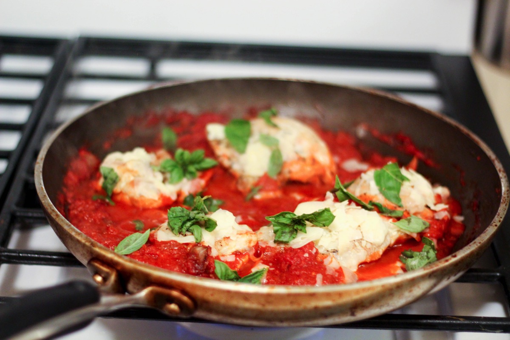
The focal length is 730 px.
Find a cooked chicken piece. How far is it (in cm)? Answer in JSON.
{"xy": [344, 234], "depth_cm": 43.6}
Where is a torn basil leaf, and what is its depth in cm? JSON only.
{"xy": [297, 223], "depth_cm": 43.1}
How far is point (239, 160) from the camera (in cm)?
51.9
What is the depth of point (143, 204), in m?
0.483
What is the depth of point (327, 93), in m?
0.561
